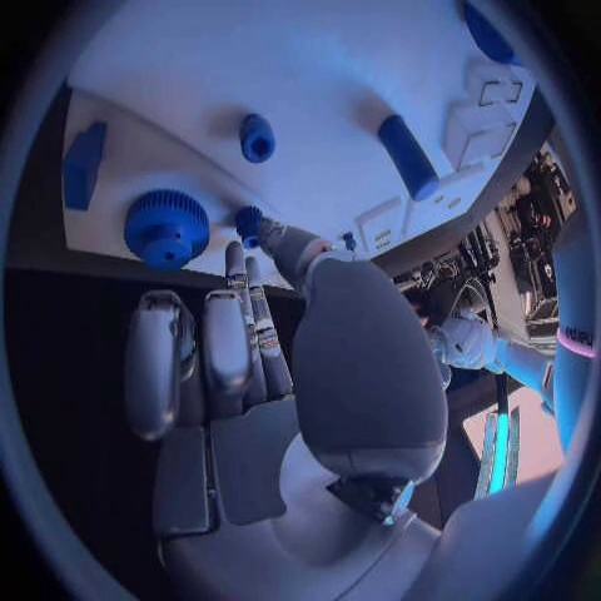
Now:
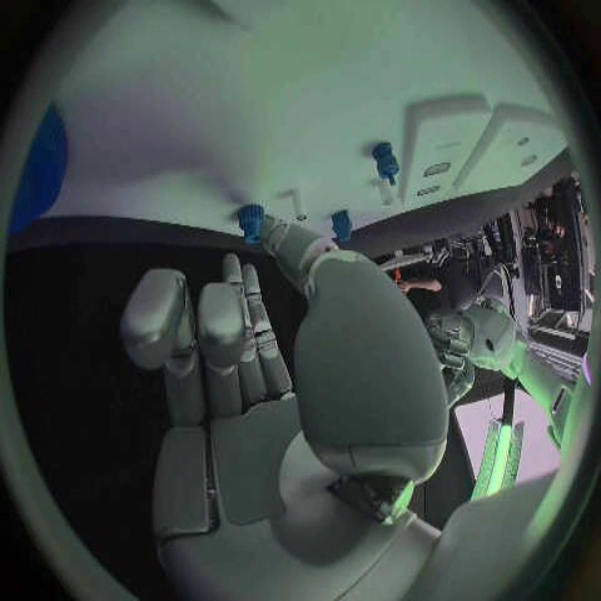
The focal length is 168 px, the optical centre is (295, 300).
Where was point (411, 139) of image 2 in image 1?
[361, 228]
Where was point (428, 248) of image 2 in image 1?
[417, 274]
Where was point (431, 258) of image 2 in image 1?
[420, 283]
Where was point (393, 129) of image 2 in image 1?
[351, 226]
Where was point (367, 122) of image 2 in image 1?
[337, 228]
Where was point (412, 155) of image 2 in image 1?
[364, 234]
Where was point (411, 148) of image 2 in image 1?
[362, 231]
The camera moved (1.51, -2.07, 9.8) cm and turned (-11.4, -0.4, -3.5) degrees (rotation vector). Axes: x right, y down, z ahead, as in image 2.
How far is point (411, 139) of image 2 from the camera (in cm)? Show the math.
In image 1: (361, 228)
Lens distortion: too large to triangulate
Depth: about 6.9 cm
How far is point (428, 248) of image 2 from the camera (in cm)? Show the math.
In image 1: (417, 274)
Lens distortion: too large to triangulate
Depth: about 115.2 cm
